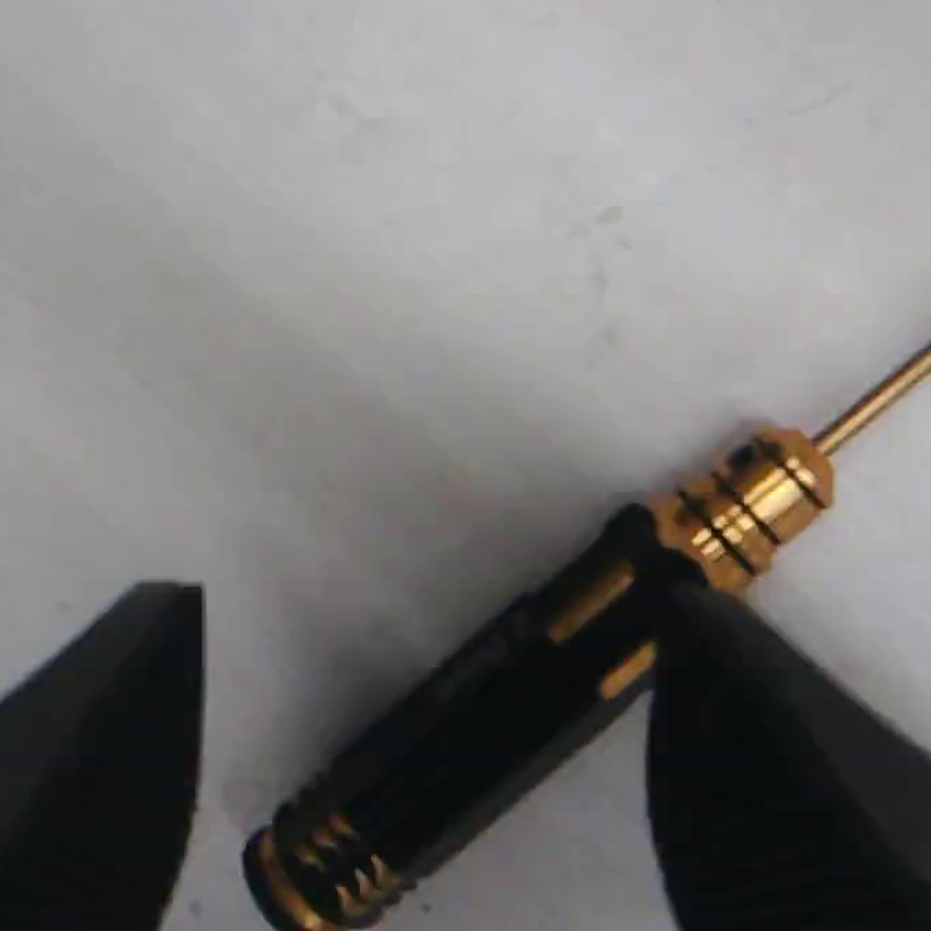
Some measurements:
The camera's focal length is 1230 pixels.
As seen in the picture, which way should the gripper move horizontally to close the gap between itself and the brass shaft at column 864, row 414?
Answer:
Right.
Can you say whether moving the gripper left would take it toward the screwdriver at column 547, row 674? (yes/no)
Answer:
No.
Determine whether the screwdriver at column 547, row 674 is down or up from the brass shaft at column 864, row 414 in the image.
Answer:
Down.
